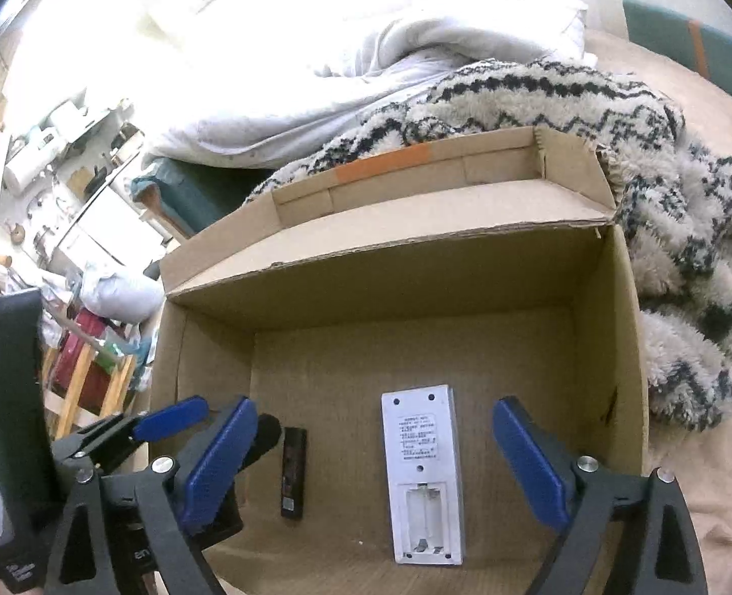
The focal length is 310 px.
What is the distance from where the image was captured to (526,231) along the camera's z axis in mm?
106

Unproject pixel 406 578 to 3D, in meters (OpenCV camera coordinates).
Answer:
(0.023, 0.170, 0.130)

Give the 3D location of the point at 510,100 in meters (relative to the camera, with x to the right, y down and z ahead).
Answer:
(0.148, -0.210, 0.253)

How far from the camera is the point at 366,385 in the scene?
0.735 feet

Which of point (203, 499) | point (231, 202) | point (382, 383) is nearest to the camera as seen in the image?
point (203, 499)

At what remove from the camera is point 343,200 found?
0.32 metres

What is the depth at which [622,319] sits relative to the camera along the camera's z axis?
0.09 meters

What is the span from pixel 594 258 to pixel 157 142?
615 millimetres

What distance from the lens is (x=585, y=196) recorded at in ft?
0.40

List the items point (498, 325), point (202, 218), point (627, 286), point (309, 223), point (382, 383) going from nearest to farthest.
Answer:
point (627, 286)
point (498, 325)
point (382, 383)
point (309, 223)
point (202, 218)

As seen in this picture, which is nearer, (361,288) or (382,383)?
(361,288)

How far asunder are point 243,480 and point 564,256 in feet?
0.99

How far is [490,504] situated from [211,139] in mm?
574

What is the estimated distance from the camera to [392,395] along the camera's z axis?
19.1 cm

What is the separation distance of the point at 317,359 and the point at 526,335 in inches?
6.35

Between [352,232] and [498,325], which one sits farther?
[498,325]

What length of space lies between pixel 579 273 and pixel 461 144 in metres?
0.18

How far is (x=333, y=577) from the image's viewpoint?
0.438ft

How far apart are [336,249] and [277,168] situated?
17.45 inches

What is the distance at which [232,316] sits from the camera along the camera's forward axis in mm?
238

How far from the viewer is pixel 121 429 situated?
0.13 m

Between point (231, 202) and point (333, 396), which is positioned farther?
point (231, 202)

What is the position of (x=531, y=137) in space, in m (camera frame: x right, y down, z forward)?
(0.145, -0.145, 0.223)
